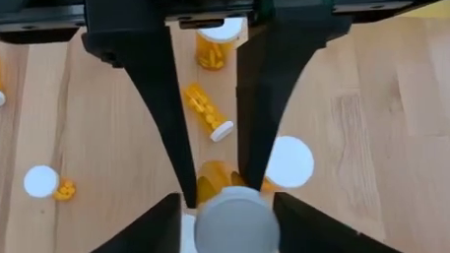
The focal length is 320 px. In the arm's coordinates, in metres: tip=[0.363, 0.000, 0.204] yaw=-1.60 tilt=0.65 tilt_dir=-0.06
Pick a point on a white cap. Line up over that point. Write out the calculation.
White cap: pixel (236, 237)
Spot straight below the gripper: (225, 204)
Gap right in the picture ≈ 0.001 m
Gap up in the picture ≈ -0.011 m
Picture right, in the arm's axes = (cos(yaw), sin(yaw)) = (cos(-1.60), sin(-1.60)) = (-0.029, -1.000)
Picture up, in the arm's axes = (-sin(yaw), cos(yaw)) = (1.000, -0.029)
Move = gap right × picture right + gap up × picture up = 0.001 × (-0.029, -1.000) + (-0.011) × (1.000, -0.029) = (-0.011, -0.001) m
New position = tip + move = (0.363, 0.000) + (-0.011, -0.001) = (0.352, -0.001) m
Distance to move = √((-0.011)² + (-0.001)²) = 0.011 m
Lined up already (within 0.02 m)? 0.011 < 0.02, so yes
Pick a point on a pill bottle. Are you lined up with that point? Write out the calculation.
Pill bottle: pixel (215, 38)
Spot straight below the gripper: (225, 204)
Gap right in the picture ≈ 0.011 m, ignoring height (the point only appears left of the landing spot because of the viewpoint)
Gap up in the picture ≈ 0.170 m
Picture right, in the arm's axes = (cos(yaw), sin(yaw)) = (cos(-1.60), sin(-1.60)) = (-0.029, -1.000)
Picture up, in the arm's axes = (-sin(yaw), cos(yaw)) = (1.000, -0.029)
Move = gap right × picture right + gap up × picture up = 0.011 × (-0.029, -1.000) + 0.170 × (1.000, -0.029) = (0.170, -0.016) m
New position = tip + move = (0.363, 0.000) + (0.170, -0.016) = (0.533, -0.016) m
Distance to move = √(0.170² + (-0.016)²) = 0.171 m
Lined up (within 0.02 m)? 0.171 ≥ 0.02, so no
